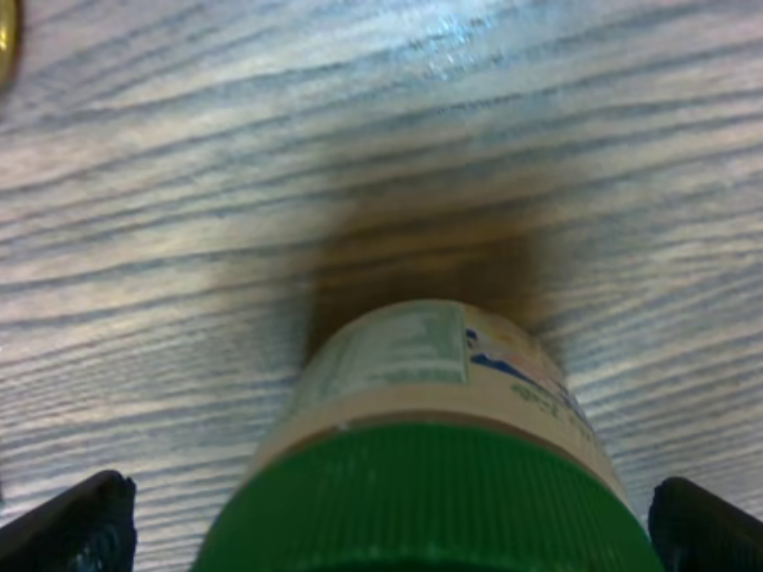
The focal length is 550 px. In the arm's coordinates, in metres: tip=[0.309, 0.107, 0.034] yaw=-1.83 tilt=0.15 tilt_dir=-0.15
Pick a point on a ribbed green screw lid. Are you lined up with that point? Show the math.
Ribbed green screw lid: pixel (413, 515)
Going straight down, the gripper lands at: (409, 398)
Gap right in the picture: about 0.002 m
Gap up in the picture: about 0.021 m (measured in the arm's xy plane; from this camera angle, the point appears below the landing spot)
Picture right, in the arm's axes = (cos(yaw), sin(yaw)) = (cos(-1.83), sin(-1.83)) = (-0.256, -0.967)
Picture up, in the arm's axes = (-sin(yaw), cos(yaw)) = (0.967, -0.256)
Move = gap right * picture right + gap up * picture up = 0.002 * (-0.256, -0.967) + 0.021 * (0.967, -0.256) = (0.020, -0.007) m
Target = tip + move = (0.309, 0.107) + (0.020, -0.007) = (0.329, 0.100) m
Distance to move = sqrt(0.020^2 + (-0.007)^2) = 0.021 m
Lined up (within 0.02 m)? 0.021 >= 0.02, so no
